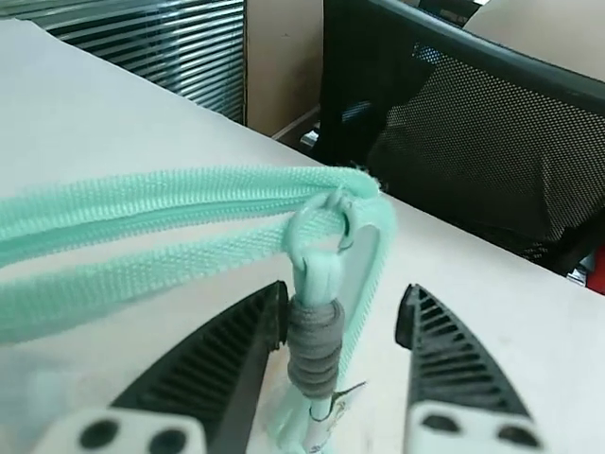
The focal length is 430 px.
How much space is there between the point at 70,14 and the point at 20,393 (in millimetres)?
712

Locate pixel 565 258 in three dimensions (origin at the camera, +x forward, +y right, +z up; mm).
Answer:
(639, 378, -47)

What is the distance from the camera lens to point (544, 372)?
36.4cm

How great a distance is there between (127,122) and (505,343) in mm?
458

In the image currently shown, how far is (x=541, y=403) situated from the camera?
1.120 ft

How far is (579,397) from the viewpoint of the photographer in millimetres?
353

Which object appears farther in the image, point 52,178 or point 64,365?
point 52,178

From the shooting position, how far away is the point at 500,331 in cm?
38.7

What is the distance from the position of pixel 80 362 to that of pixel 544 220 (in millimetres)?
590

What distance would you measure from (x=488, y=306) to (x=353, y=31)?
36.9 centimetres

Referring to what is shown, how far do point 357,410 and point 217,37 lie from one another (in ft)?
3.497

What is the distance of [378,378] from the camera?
1.070 feet

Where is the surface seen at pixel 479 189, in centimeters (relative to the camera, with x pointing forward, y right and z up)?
(60.4, 23.6, 5.3)

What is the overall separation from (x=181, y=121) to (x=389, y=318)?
339mm

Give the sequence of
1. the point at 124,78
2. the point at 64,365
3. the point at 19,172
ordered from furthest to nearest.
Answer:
1. the point at 124,78
2. the point at 19,172
3. the point at 64,365

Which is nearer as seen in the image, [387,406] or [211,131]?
[387,406]

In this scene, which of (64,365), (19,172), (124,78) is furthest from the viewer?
(124,78)

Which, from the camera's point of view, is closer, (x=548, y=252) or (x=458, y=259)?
(x=458, y=259)

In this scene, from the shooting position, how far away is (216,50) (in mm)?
1140

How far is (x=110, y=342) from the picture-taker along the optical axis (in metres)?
0.301

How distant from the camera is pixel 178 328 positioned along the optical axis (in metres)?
0.319

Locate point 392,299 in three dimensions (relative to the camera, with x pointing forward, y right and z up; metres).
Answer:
(0.387, 0.073, -0.065)

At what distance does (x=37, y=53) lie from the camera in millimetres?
557
